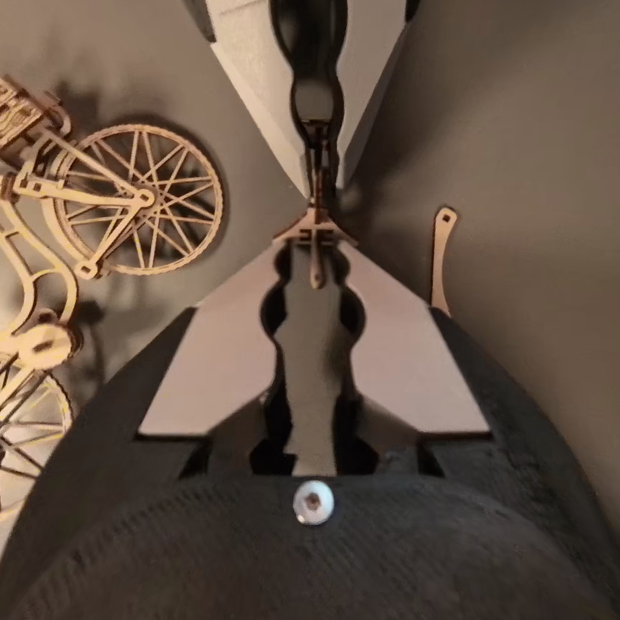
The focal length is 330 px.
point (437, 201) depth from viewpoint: 15.5 centimetres
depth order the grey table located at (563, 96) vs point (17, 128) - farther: The grey table located at (563, 96)
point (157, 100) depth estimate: 15.0 centimetres
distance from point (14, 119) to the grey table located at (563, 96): 23.7 centimetres
